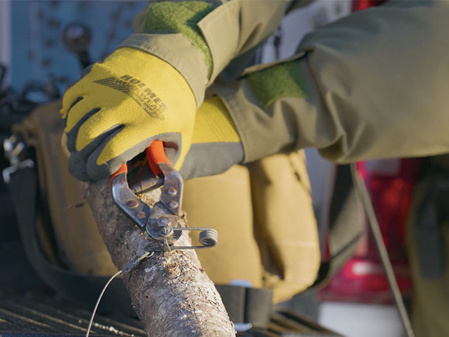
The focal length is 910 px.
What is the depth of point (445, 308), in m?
1.324
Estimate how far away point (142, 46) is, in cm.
86.8
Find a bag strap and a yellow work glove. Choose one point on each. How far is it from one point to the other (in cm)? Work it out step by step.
Bag strap: at (93, 284), depth ≈ 96.3 cm
Yellow work glove: at (126, 112), depth ≈ 82.0 cm
Offset across the image ≈ 17.7 cm
Depth offset = 96.3 − 82.0 = 14.3 cm
Straight-line distance = √(offset across the image² + depth offset²) = √(17.7² + 14.3²) = 22.8 cm
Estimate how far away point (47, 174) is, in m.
1.041
